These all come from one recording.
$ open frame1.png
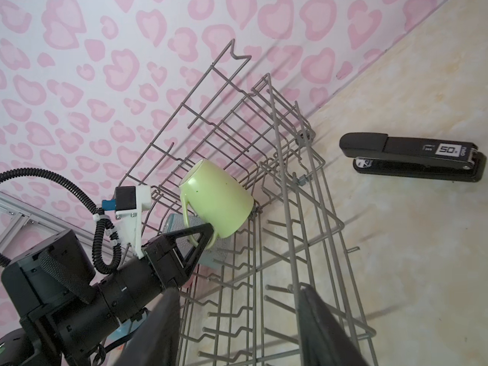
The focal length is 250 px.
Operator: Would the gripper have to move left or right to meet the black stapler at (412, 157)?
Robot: Right
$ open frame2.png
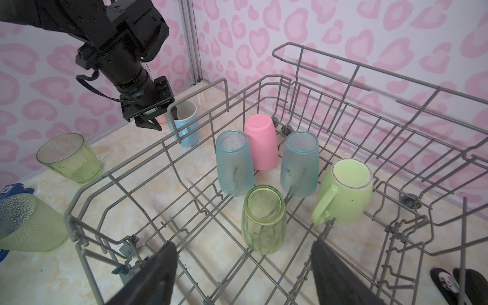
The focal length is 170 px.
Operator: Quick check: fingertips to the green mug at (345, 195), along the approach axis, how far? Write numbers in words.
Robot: One hundred fifty millimetres
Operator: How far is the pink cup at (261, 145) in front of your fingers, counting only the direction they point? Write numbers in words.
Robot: Two hundred sixty-six millimetres
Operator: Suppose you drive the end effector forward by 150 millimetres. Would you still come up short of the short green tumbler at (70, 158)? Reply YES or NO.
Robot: YES
